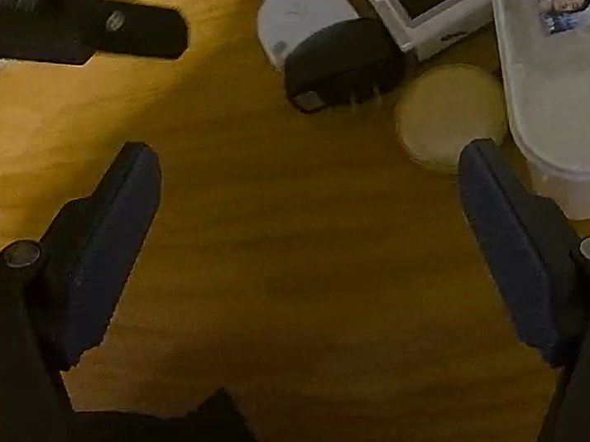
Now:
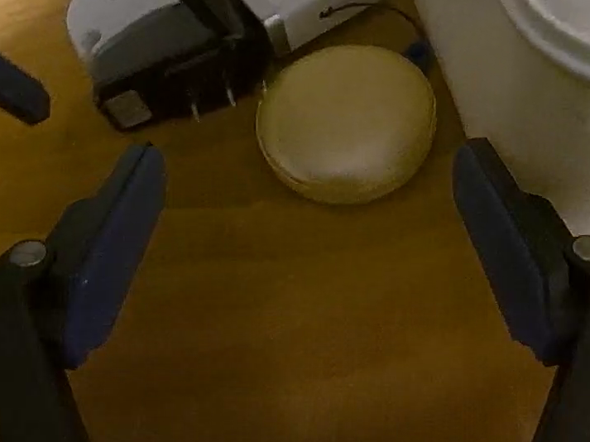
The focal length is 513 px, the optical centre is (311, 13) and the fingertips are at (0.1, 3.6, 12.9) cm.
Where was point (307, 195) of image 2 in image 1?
[425, 168]
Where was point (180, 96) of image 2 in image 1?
[343, 92]
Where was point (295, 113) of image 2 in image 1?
[419, 111]
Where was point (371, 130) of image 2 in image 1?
[466, 128]
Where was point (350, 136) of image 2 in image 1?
[452, 131]
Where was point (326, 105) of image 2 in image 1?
[439, 107]
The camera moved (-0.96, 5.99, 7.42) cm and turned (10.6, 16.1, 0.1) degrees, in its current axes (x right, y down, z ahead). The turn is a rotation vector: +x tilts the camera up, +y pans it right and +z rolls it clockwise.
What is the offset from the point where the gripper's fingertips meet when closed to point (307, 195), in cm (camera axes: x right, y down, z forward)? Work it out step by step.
Same point in image 1: (425, 168)
Lens distortion: small
Corrected for the turn = (425, 168) rotated by (-10.6, -16.1, -0.1) degrees = (282, 274)
Shift in y = 274 - 195 = 79 px
Pixels from centre = 274 - 13 = 261 px
Depth = (focal length * move down - pixels from centre * move ahead) / shift = (513 * 5.99 - 261 * 7.42) / 79 = (3072.87 - 1936.62) / 79 = 1136.25 / 79 = 14.4 cm
Right of the camera: about -0.1 cm
Down from the camera: about 5.3 cm
Offset = (right, down, depth) - fingertips = (-0.1, 5.3, 14.4) - (0.1, 3.6, 12.9) = (-0.2, 1.7, 1.5) cm
Would closing now pinch that exact spot? no
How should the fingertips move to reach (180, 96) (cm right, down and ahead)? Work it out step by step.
Same point in image 1: (343, 92)
Lens distortion: small
Corrected for the turn = (343, 92) rotated by (-10.6, -16.1, -0.1) degrees = (195, 197)
Shift in y = 197 - 96 = 101 px
Pixels from centre = 197 - 13 = 184 px
Depth = (focal length * move down - pixels from centre * move ahead) / shift = (513 * 5.99 - 184 * 7.42) / 101 = (3072.87 - 1365.28) / 101 = 1707.59 / 101 = 16.9 cm
Right of the camera = (x - centre x) * depth / focal length = (180 - 311) * 16.9 / 513 = -4.3 cm
Down from the camera = (y - centre y) * depth / focal length = (96 - 13) * 16.9 / 513 = 2.7 cm
Offset = (right, down, depth) - fingertips = (-4.3, 2.7, 16.9) - (0.1, 3.6, 12.9) = (-4.4, -0.9, 4.0) cm
Would closing now pinch that exact spot? no
